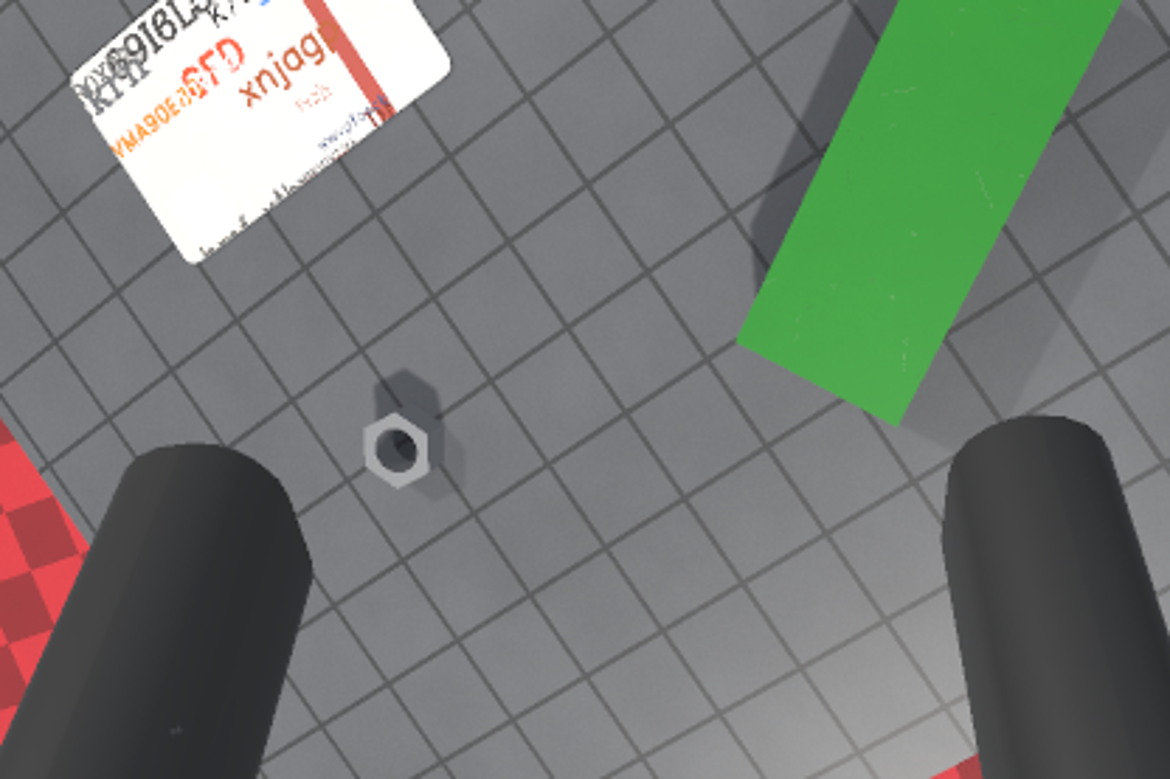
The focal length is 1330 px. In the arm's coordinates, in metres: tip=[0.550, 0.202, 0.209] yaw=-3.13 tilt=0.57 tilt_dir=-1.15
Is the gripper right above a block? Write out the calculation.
Block: pixel (926, 167)
Spot straight below the gripper: (879, 232)
Error right in the picture ≈ 0.009 m
Error up in the picture ≈ 0.013 m
Picture right, in the arm's axes = (cos(yaw), sin(yaw)) = (cos(-3.13), sin(-3.13)) = (-1.000, -0.012)
Picture up, in the arm's axes = (-sin(yaw), cos(yaw)) = (0.012, -1.000)
Move = error right × picture right + error up × picture up = 0.009 × (-1.000, -0.012) + 0.013 × (0.012, -1.000) = (-0.009, -0.013) m
Target = tip + move = (0.550, 0.202) + (-0.009, -0.013) = (0.541, 0.189) m
Distance to move = √((-0.009)² + (-0.013)²) = 0.016 m
Lined up (within 0.02 m)? 0.016 < 0.02, so yes
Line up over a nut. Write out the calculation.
Nut: pixel (392, 459)
Spot straight below the gripper: (879, 232)
Error right in the picture ≈ -0.119 m
Error up in the picture ≈ -0.057 m
Picture right, in the arm's axes = (cos(yaw), sin(yaw)) = (cos(-3.13), sin(-3.13)) = (-1.000, -0.012)
Picture up, in the arm's axes = (-sin(yaw), cos(yaw)) = (0.012, -1.000)
Move = error right × picture right + error up × picture up = -0.119 × (-1.000, -0.012) + (-0.057) × (0.012, -1.000) = (0.118, 0.058) m
Target = tip + move = (0.550, 0.202) + (0.118, 0.058) = (0.668, 0.260) m
Distance to move = √(0.118² + 0.058²) = 0.131 m
Already lined up (within 0.02 m)? 0.131 ≥ 0.02, so no
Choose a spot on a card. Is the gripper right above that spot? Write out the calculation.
Card: pixel (260, 68)
Spot straight below the gripper: (879, 232)
Error right in the picture ≈ -0.146 m
Error up in the picture ≈ 0.036 m
Picture right, in the arm's axes = (cos(yaw), sin(yaw)) = (cos(-3.13), sin(-3.13)) = (-1.000, -0.012)
Picture up, in the arm's axes = (-sin(yaw), cos(yaw)) = (0.012, -1.000)
Move = error right × picture right + error up × picture up = -0.146 × (-1.000, -0.012) + 0.036 × (0.012, -1.000) = (0.146, -0.034) m
Target = tip + move = (0.550, 0.202) + (0.146, -0.034) = (0.696, 0.168) m
Distance to move = √(0.146² + (-0.034)²) = 0.150 m
Lined up (within 0.02 m)? 0.150 ≥ 0.02, so no
